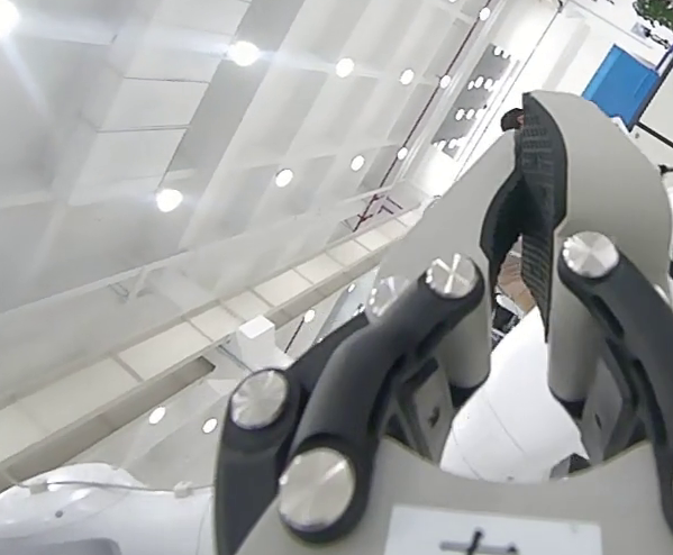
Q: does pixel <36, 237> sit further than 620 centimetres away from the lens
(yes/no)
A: no
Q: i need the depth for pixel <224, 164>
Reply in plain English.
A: Pixel <224, 164> sits 443 centimetres from the camera.
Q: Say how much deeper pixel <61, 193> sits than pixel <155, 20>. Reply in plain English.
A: The depth offset of pixel <61, 193> relative to pixel <155, 20> is 58 centimetres.
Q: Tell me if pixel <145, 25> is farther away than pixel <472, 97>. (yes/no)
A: no
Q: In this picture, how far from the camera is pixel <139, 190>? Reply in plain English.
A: Pixel <139, 190> is at a depth of 399 centimetres.
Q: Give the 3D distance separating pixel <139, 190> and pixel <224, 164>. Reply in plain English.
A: The segment joining pixel <139, 190> and pixel <224, 164> has a length of 68 centimetres.
